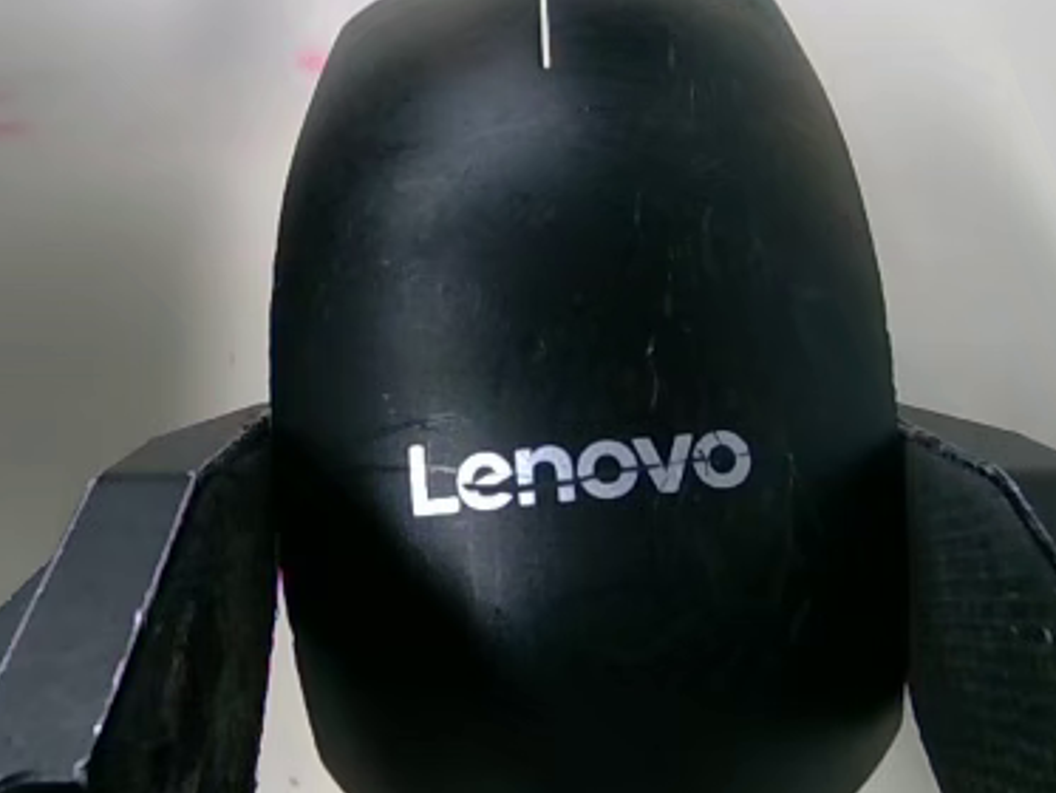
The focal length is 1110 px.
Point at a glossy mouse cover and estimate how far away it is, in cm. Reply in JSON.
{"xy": [593, 488], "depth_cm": 8.6}
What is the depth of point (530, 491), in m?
0.09
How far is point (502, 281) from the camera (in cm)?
9.3
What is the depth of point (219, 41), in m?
0.29
